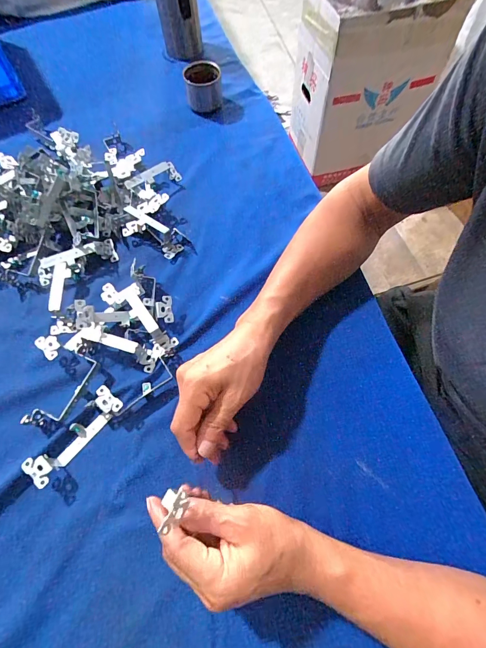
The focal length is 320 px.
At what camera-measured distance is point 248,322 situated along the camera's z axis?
0.341 m

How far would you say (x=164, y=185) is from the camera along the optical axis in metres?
0.492

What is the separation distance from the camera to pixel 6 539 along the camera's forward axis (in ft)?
1.034

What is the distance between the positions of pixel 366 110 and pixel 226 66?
2.017ft

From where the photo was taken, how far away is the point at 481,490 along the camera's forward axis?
1.215 ft

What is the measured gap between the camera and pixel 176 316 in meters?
0.409

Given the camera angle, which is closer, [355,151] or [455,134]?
[455,134]

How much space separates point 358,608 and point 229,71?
0.781 meters

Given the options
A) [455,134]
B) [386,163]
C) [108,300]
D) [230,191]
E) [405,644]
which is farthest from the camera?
[230,191]

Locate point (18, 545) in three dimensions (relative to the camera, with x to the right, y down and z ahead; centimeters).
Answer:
(-21.8, 21.4, 31.4)

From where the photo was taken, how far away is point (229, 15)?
5.538 ft

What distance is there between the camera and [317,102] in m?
1.012

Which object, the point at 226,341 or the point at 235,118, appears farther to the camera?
the point at 235,118

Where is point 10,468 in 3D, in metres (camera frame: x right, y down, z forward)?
(-0.244, 0.152, 0.340)

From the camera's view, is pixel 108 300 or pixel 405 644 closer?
pixel 405 644

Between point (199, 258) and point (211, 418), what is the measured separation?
234 millimetres

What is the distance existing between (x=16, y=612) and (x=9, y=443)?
0.151 m

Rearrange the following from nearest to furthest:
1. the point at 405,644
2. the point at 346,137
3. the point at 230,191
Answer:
1. the point at 405,644
2. the point at 230,191
3. the point at 346,137

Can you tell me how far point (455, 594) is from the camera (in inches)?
10.06

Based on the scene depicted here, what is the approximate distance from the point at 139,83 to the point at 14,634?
2.783 feet

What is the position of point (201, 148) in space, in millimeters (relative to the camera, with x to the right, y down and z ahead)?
(-68, -288, 532)

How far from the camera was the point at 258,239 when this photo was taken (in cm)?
45.9

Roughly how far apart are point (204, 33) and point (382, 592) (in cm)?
89.7
